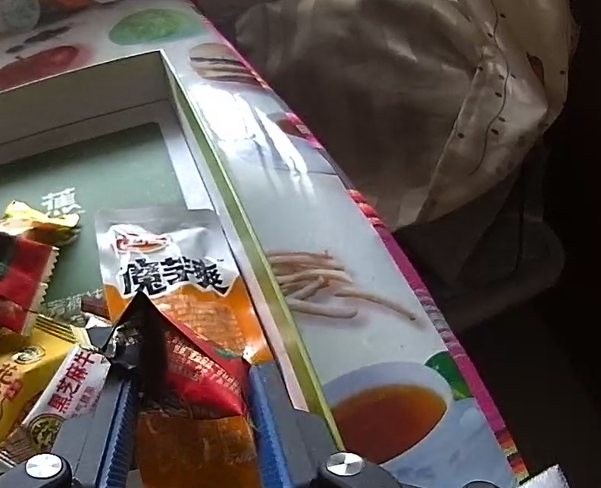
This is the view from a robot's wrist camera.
The camera is separated from the spot at pixel (462, 465) by 13.3 centimeters.
The estimated distance from the spot at pixel (226, 95) to the spot at pixel (462, 465) is 23.9 centimeters.
From the viewpoint, the spot at pixel (226, 95) is farther than the spot at pixel (310, 248) by approximately 8.6 centimeters.
